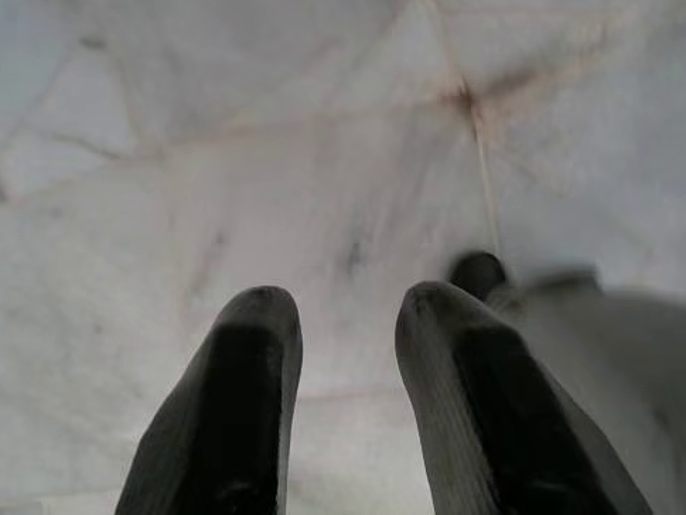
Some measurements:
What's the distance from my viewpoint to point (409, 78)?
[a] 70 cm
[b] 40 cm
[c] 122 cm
[a] 70 cm
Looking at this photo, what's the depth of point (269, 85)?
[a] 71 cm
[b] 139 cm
[a] 71 cm
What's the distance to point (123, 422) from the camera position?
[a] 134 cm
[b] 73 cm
[b] 73 cm
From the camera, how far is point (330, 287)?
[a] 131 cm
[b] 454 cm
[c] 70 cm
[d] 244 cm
[c] 70 cm
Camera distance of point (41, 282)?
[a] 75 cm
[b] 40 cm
[a] 75 cm
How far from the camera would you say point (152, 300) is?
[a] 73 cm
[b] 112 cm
[a] 73 cm
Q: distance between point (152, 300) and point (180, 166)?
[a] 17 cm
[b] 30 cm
[a] 17 cm
